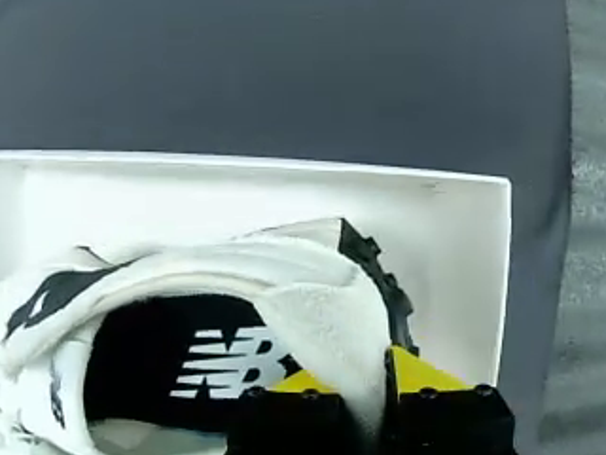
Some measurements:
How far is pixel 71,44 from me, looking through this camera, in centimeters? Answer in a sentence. The estimated depth of pixel 71,44 from the camera is 30.3 cm.
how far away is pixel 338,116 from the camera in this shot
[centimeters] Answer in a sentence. Measured from the camera, pixel 338,116 is 28.1 cm away.
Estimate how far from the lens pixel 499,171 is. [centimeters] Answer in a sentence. From the viewpoint of this photo, pixel 499,171 is 27.0 cm away.
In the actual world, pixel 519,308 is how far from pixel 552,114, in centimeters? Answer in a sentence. distance from pixel 519,308 to pixel 552,114 is roughly 15.7 cm
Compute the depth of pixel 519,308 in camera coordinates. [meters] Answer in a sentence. From the viewpoint of this photo, pixel 519,308 is 0.278 m away.
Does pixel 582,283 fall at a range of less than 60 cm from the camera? yes
